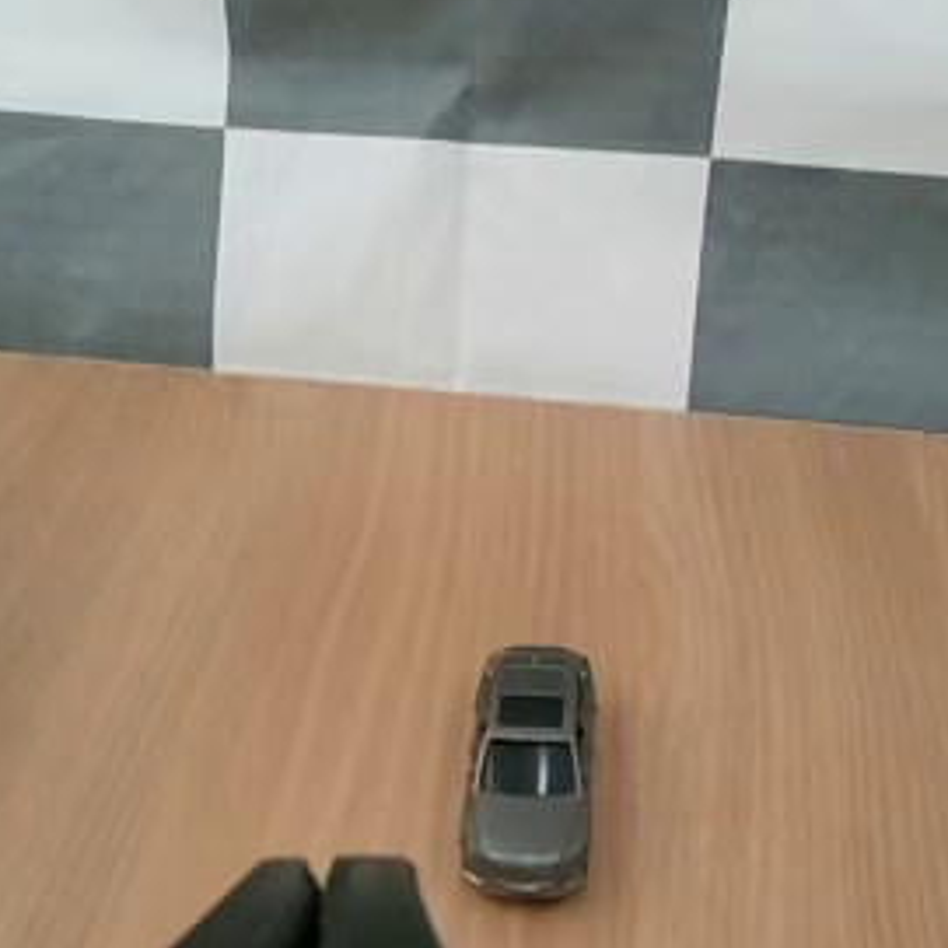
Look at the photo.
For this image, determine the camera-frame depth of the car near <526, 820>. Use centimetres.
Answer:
27.1 centimetres
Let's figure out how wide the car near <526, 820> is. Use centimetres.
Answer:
2.5 centimetres
